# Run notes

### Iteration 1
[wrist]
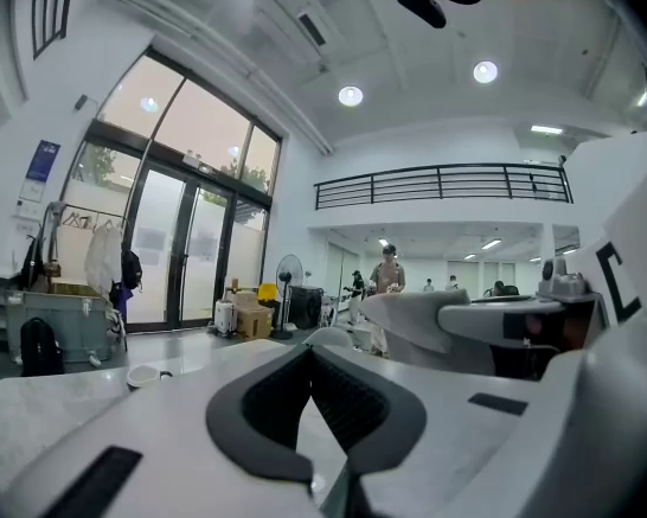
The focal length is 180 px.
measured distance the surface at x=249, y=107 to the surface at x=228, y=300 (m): 3.9
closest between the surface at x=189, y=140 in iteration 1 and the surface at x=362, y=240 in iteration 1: surface at x=189, y=140 in iteration 1

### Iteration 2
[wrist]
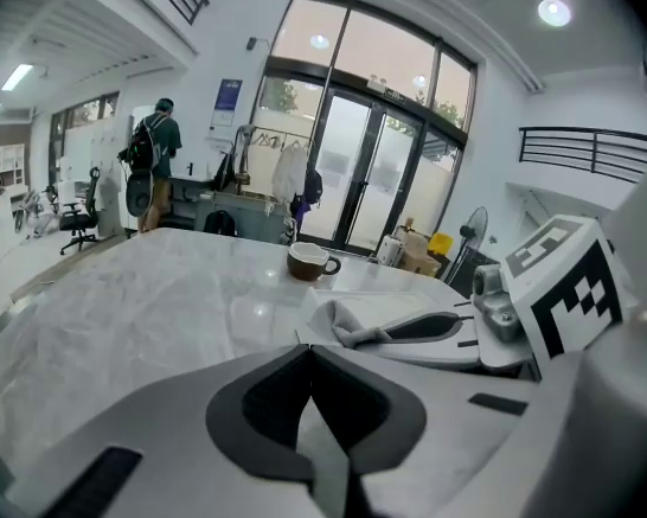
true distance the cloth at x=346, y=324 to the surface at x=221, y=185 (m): 2.4
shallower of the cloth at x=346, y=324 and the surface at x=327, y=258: cloth at x=346, y=324
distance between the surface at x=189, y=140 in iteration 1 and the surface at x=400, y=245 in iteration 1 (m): 5.7
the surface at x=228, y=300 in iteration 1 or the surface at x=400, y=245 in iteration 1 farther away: surface at x=400, y=245 in iteration 1
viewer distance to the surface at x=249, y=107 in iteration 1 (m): 2.9
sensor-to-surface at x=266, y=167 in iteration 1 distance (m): 3.6
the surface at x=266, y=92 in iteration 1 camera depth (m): 2.8
